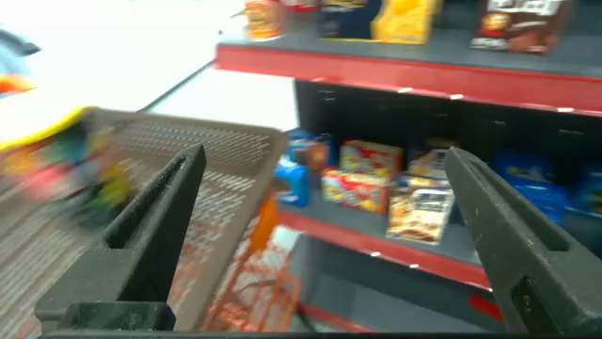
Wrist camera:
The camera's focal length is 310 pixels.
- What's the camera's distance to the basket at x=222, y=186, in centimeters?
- 40.7 cm
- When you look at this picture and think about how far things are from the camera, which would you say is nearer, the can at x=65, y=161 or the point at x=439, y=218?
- The can at x=65, y=161
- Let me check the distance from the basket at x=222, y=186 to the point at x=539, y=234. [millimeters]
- 364 mm
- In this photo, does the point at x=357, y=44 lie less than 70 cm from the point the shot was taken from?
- Yes
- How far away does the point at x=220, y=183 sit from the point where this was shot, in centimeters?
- 41.3 cm
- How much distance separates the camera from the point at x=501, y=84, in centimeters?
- 36.7 cm
